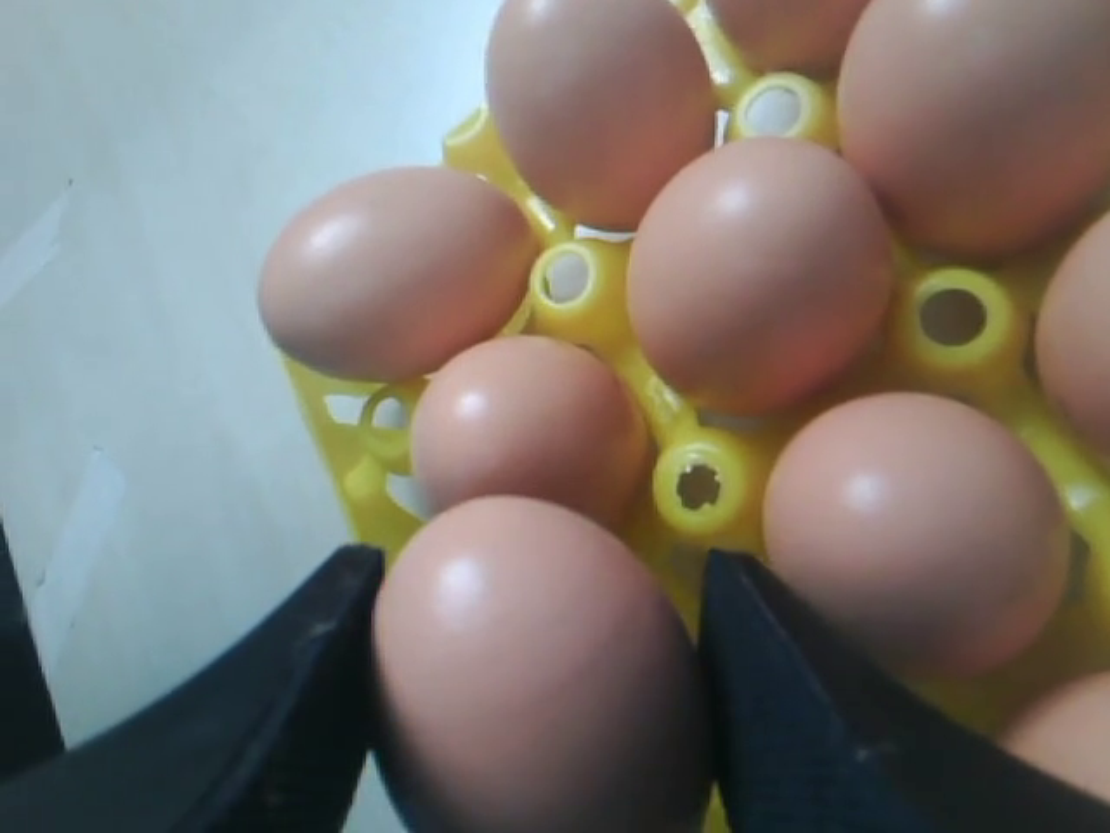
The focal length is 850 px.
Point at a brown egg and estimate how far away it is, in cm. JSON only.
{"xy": [536, 675], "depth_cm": 9.1}
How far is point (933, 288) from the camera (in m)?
0.14
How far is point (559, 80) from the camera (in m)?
0.15
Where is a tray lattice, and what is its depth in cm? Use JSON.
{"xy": [703, 485], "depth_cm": 14.7}
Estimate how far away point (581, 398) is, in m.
0.14
